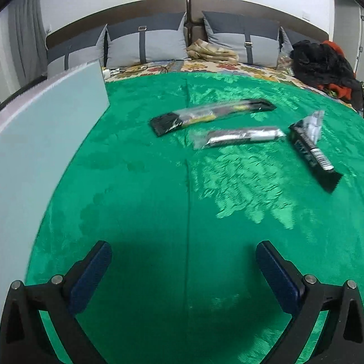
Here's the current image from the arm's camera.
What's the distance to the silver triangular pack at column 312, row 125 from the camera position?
18.0 centimetres
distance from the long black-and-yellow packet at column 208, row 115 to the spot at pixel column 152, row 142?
8.5 centimetres
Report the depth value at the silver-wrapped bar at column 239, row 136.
18.6 centimetres
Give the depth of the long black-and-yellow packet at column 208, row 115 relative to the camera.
22.1 centimetres
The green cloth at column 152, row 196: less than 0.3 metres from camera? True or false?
true
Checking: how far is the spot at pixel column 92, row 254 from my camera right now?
8.7 centimetres
